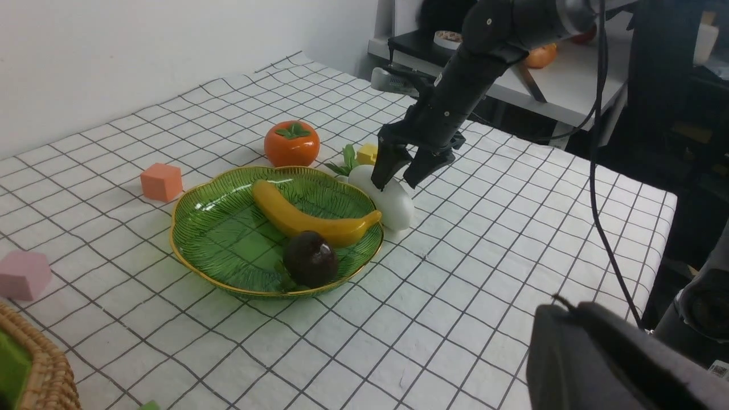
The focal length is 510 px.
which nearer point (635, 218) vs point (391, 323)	Point (391, 323)
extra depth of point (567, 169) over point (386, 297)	0.33 m
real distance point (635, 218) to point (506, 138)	0.29 m
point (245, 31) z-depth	1.00 m
